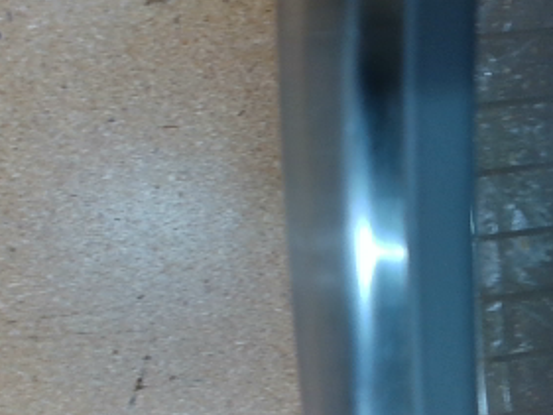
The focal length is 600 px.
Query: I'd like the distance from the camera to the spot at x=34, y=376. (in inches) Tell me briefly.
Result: The depth of the spot at x=34, y=376 is 11.7 inches.
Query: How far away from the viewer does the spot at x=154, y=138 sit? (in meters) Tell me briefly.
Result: The range from the camera to the spot at x=154, y=138 is 0.283 meters.
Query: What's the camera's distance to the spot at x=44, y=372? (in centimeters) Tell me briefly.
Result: In this image, the depth of the spot at x=44, y=372 is roughly 29.7 centimeters.
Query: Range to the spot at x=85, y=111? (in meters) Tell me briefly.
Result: Looking through the camera, the spot at x=85, y=111 is about 0.278 meters away.
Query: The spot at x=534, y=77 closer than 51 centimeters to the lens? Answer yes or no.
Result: yes
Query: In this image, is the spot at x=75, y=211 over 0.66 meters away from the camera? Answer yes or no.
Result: no
